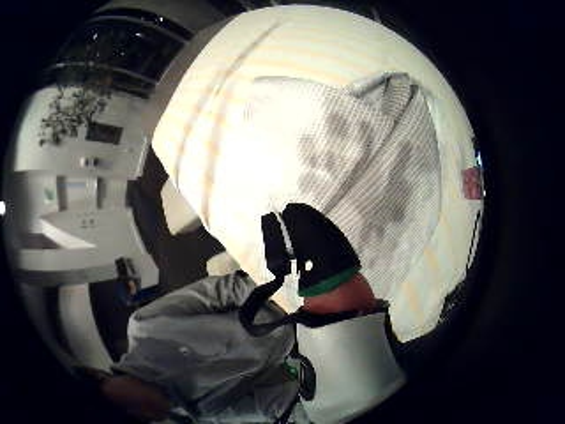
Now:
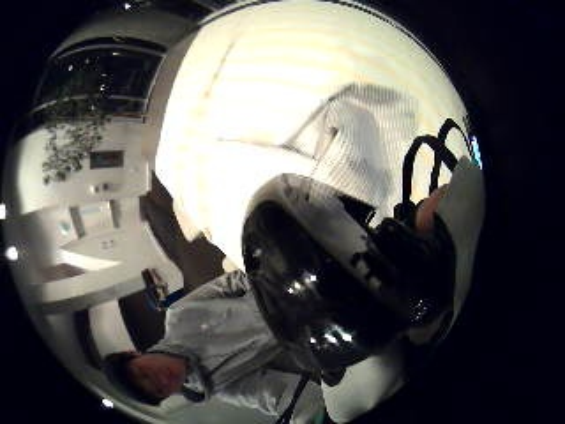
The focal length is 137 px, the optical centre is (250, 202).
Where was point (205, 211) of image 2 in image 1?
[210, 185]
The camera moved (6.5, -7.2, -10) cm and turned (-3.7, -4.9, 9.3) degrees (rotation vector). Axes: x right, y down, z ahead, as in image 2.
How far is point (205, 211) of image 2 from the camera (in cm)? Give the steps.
Same point in image 1: (210, 185)
Lens distortion: small
Without the rotation = (210, 185) rotated by (3.7, 4.9, -9.3) degrees = (219, 182)
Parallax in y = 182 - 211 = -29 px
Pixels from centre = 182 - 202 = -20 px
Depth = (focal length × move down - pixels from centre × move ahead) / parallax = (137 × (-7.2) - (-20) × (-10)) / (-29) = (-986.4 - 200) / (-29) = -1186.4 / (-29) = 40.9 cm
